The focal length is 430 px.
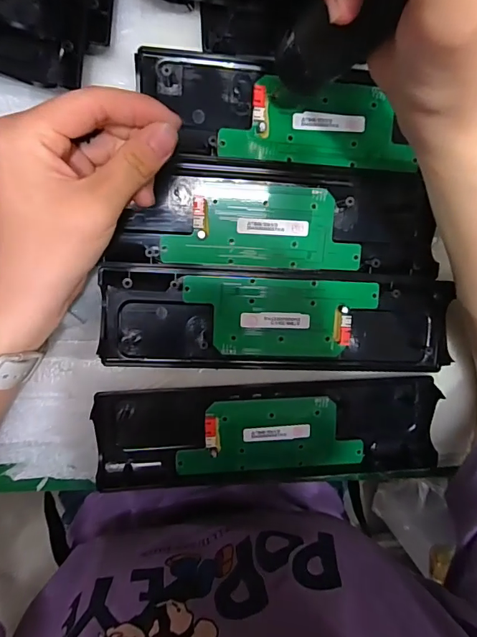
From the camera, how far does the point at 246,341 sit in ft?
0.991

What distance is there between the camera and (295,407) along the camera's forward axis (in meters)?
0.311

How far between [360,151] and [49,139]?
0.648 feet

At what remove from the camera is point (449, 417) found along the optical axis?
0.337 m

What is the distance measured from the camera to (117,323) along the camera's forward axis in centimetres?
29.6

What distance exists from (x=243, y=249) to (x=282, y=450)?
148 millimetres

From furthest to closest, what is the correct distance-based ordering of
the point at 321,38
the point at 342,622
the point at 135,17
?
the point at 135,17 → the point at 342,622 → the point at 321,38

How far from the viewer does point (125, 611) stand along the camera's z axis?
25.2 cm

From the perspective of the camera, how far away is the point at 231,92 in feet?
0.938

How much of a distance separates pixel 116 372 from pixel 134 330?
0.032m

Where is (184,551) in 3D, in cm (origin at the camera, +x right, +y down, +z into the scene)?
(-3.8, 16.2, 29.9)

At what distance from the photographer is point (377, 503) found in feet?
3.631

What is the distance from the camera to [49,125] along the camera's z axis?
19.6 cm

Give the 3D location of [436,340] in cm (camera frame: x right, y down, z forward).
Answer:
(14.8, 1.7, 32.2)

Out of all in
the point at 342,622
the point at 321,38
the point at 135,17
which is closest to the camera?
the point at 321,38

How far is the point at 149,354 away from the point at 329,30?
0.712 feet

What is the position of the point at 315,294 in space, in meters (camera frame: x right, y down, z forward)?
(0.054, -0.017, 0.303)

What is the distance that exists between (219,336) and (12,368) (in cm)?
12.8

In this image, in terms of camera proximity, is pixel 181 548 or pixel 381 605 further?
pixel 181 548

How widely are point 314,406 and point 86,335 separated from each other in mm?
169

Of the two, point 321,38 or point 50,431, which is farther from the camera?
point 50,431

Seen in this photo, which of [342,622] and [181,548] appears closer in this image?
[342,622]

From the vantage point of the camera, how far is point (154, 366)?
30.3cm
